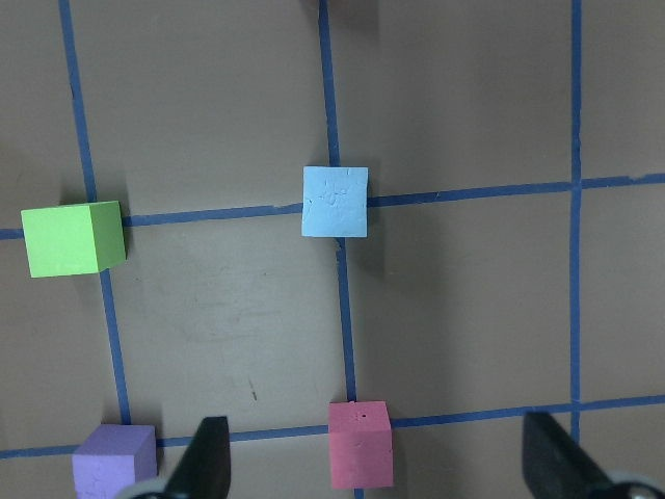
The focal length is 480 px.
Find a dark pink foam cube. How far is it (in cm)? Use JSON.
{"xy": [358, 425], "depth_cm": 47.1}
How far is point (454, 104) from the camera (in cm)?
46.7
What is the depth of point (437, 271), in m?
0.492
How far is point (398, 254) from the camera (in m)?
0.489
